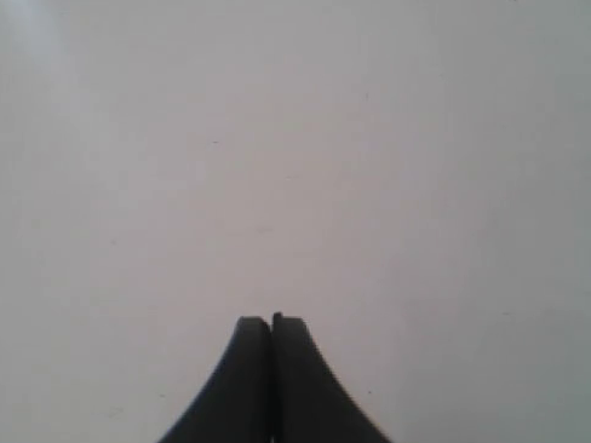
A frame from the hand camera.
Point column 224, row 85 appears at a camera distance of 34.7 centimeters.
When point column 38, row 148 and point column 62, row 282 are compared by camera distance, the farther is point column 38, row 148.
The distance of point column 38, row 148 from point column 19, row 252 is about 7.4 centimeters.
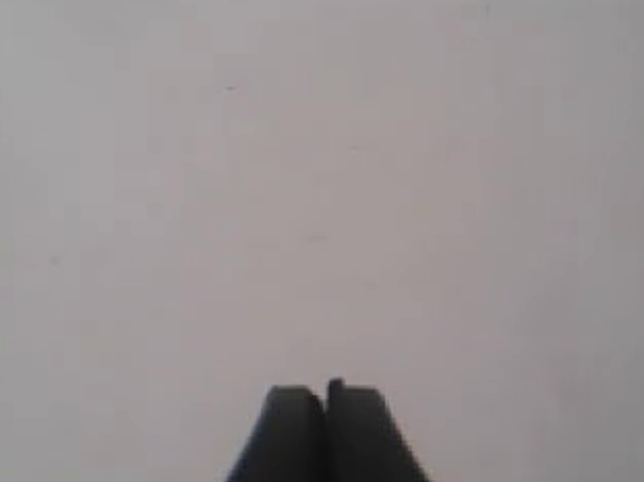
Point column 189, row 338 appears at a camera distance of 26.0 centimeters.
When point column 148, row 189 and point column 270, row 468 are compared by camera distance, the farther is point column 148, row 189.
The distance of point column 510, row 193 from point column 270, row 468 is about 19.2 centimeters.
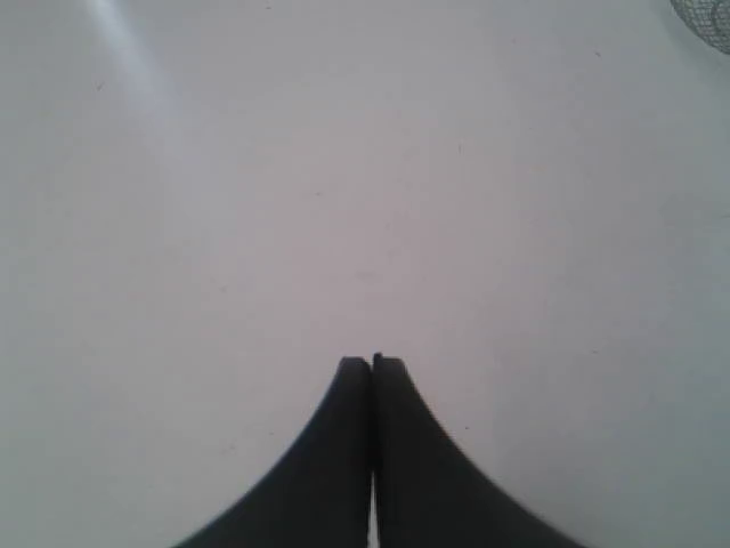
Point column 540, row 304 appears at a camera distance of 25.2 centimeters.
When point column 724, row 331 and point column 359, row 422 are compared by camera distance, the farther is point column 724, row 331.
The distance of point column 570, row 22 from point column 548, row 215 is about 19.1 centimeters.
